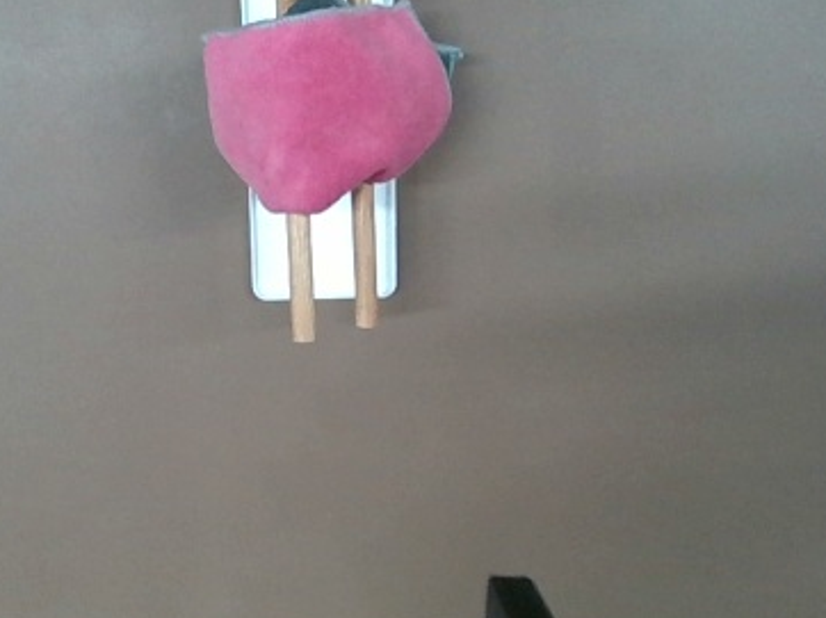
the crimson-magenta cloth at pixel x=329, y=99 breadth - 10.2 centimetres.
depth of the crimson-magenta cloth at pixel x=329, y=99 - 49.5 centimetres.
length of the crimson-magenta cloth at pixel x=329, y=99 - 15.0 centimetres.
